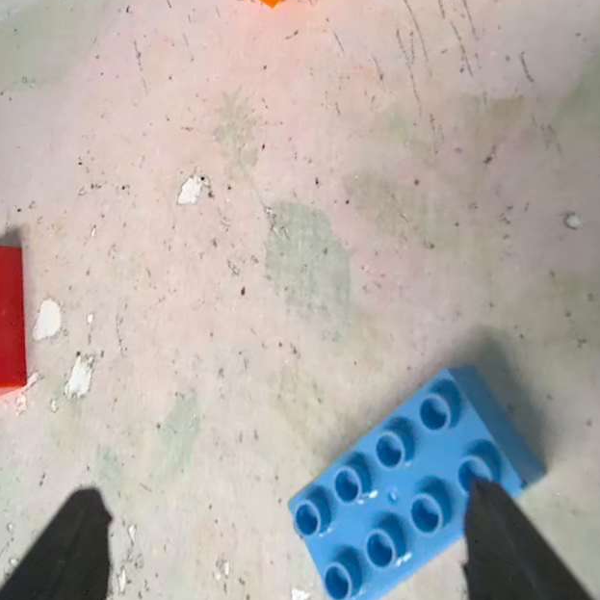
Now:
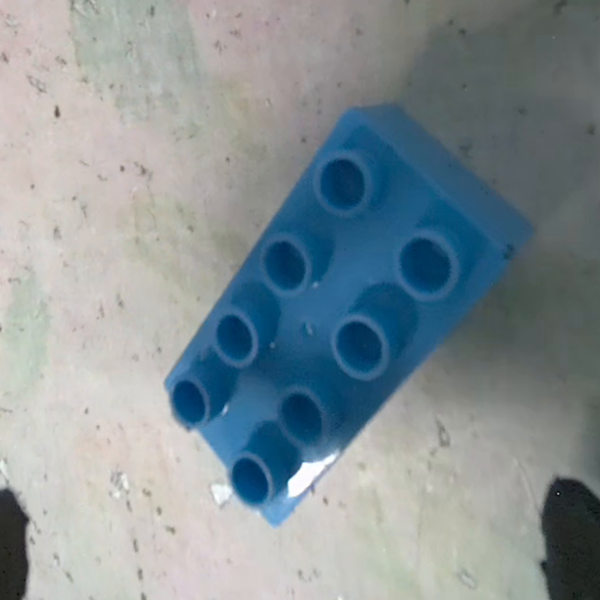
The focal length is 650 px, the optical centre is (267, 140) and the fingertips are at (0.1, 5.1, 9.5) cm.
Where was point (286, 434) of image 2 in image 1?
[366, 559]
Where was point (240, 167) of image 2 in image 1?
[362, 371]
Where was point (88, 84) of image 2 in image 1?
[270, 281]
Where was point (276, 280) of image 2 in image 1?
[381, 458]
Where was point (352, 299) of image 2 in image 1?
[425, 483]
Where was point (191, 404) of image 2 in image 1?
[306, 519]
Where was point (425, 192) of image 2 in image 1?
[482, 431]
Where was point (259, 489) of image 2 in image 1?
[341, 590]
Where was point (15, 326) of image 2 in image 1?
[171, 428]
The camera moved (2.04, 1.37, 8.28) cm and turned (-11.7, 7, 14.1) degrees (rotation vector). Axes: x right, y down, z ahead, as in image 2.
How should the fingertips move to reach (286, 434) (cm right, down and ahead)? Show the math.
Match in image 1: (366, 559)
Lens distortion: small, but non-square pixels can throw off triangulation
Depth by eye ≈ 10.3 cm
Right of the camera ≈ 0.3 cm
Down from the camera ≈ 4.3 cm
Offset = (right, down, depth) - fingertips = (0.3, 4.3, 10.3) - (0.1, 5.1, 9.5) = (0.2, -0.8, 0.8) cm
Between the fingers? maybe
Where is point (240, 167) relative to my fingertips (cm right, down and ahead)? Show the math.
Match in image 1: (362, 371)
Lens distortion: small
With the camera's turn undone = (362, 371) rotated by (11.7, -7, -14.1) degrees = (314, 210)
Shift in x = 314 - 240 = 74 px
Pixels from centre = 314 - 267 = 47 px
Depth = (focal length * move right - pixels from centre * move ahead) / shift = (650 * 2.04 - 47 * 8.28) / 74 = (1326 - 389.16) / 74 = 936.84 / 74 = 12.7 cm
Right of the camera = (x - centre x) * depth / focal length = (240 - 267) * 12.7 / 650 = -0.5 cm
Down from the camera = (y - centre y) * depth / focal length = (167 - 140) * 12.7 / 650 = 0.5 cm
Offset = (right, down, depth) - fingertips = (-0.5, 0.5, 12.7) - (0.1, 5.1, 9.5) = (-0.6, -4.6, 3.2) cm
Between the fingers? no
